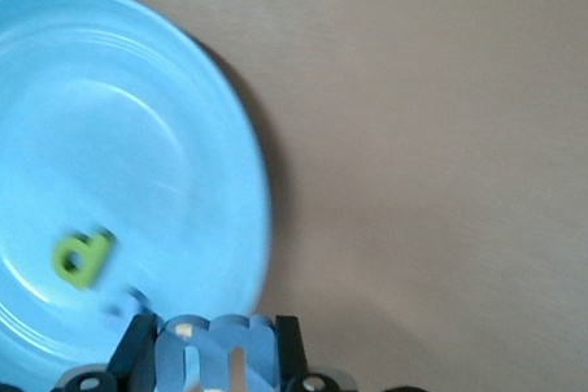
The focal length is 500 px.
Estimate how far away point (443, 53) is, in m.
0.20
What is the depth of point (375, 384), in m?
0.23
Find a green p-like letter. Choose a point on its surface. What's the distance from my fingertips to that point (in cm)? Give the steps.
Where the fingertips would meet: pixel (213, 362), depth ≈ 16.4 cm
Green p-like letter: pixel (81, 253), depth ≈ 24.4 cm
Ahead = object depth - fingertip depth = 24.4 - 16.4 = 8.0 cm
Right of the fingertips ≈ -6.9 cm
Down from the fingertips ≈ -2.2 cm
Total distance = √(ahead² + right² + down²) = √(8.0² + (-6.9)² + (-2.2)²) = 10.8 cm
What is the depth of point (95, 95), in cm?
23.5
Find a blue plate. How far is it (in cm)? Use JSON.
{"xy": [57, 114], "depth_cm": 24.1}
